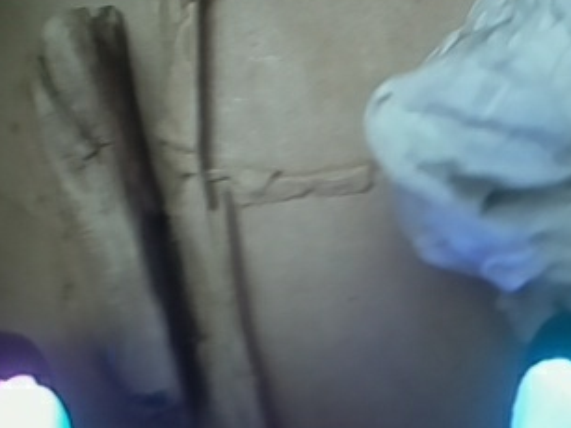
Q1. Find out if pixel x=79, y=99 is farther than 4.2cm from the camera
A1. yes

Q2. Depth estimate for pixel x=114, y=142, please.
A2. approximately 8.1cm

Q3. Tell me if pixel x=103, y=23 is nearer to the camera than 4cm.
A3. no

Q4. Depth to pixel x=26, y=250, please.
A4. approximately 10.1cm

